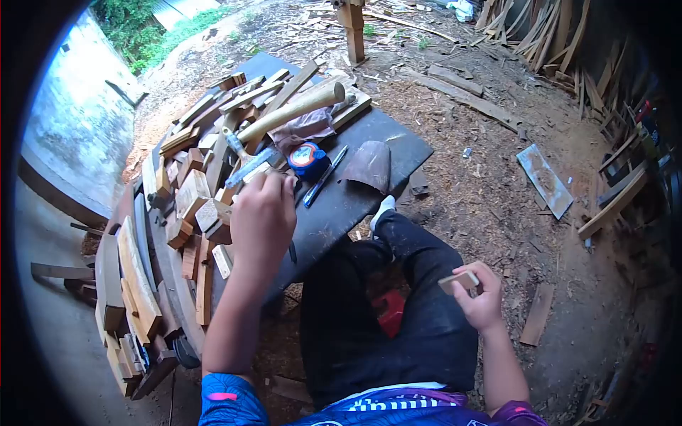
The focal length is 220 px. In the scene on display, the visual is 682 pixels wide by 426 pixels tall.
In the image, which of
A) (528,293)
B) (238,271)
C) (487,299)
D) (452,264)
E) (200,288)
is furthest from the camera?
(528,293)

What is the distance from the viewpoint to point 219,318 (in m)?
0.234

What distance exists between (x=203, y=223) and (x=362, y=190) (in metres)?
0.256

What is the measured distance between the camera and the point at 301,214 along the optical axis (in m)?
0.368

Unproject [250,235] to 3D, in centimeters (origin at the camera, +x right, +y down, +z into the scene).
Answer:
(-11.1, 2.0, 22.6)

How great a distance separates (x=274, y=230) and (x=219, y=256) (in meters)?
0.205

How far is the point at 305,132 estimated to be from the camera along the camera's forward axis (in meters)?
0.379

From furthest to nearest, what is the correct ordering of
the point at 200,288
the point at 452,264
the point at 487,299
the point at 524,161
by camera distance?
the point at 524,161
the point at 452,264
the point at 200,288
the point at 487,299

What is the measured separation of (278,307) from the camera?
3.139 ft

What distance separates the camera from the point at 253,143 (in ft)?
1.321

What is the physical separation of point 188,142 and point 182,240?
0.311 metres

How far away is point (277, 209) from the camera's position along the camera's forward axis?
242mm

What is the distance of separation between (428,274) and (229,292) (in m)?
0.486

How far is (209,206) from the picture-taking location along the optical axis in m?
0.257

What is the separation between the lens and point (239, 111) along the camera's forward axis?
424 millimetres

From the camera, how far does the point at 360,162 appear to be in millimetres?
354

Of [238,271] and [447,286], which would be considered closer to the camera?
[238,271]

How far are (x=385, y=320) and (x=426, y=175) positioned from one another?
863 mm

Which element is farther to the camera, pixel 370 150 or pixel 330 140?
pixel 330 140

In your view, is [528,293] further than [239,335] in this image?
Yes

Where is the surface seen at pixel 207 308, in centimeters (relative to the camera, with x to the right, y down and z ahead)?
(-27.1, 17.2, 32.4)

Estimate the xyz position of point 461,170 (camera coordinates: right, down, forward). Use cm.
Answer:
(67.3, -28.5, 119.2)

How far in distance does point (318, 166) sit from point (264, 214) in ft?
0.538
